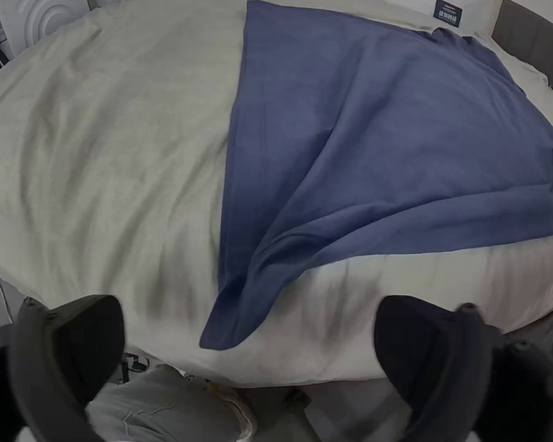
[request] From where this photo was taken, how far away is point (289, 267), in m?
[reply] Looks like 0.129 m.
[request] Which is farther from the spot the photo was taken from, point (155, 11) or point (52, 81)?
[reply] Point (155, 11) is more distant.
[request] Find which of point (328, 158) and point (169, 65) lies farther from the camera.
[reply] Point (169, 65) is the farther one.
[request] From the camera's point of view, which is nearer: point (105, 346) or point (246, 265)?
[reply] Point (105, 346), it seems.
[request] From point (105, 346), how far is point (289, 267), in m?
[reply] Approximately 0.095 m.
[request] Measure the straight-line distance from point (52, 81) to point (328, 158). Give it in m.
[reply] Roughly 0.361 m.
